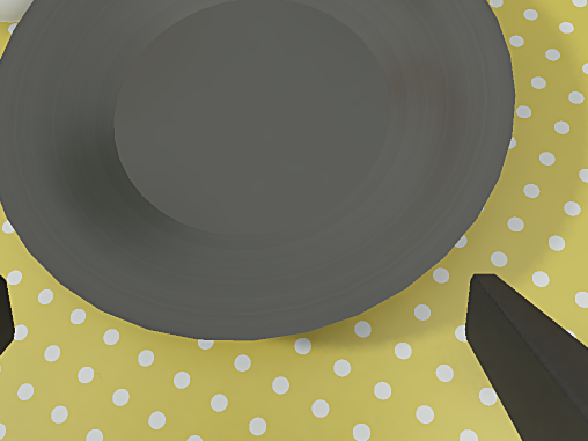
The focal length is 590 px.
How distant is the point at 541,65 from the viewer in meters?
0.220

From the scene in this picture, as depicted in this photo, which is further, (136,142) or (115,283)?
(136,142)

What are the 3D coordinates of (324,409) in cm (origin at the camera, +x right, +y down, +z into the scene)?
(0.9, 5.7, 17.7)

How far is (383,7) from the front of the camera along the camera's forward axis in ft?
0.730

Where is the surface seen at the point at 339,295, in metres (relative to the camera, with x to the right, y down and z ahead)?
(0.013, 0.022, 0.172)

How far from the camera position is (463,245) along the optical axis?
195 millimetres

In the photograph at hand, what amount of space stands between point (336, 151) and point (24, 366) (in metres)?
0.125

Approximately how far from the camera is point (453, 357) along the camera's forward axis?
181 mm

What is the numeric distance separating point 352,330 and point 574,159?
97 millimetres

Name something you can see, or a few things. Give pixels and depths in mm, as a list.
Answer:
- plate (249, 133): 211 mm

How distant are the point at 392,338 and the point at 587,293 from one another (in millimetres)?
62

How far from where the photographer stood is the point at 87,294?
0.571 feet

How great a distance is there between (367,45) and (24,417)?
0.173 m

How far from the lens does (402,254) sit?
176 mm

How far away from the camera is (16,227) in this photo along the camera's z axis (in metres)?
0.184

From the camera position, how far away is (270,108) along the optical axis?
0.215m
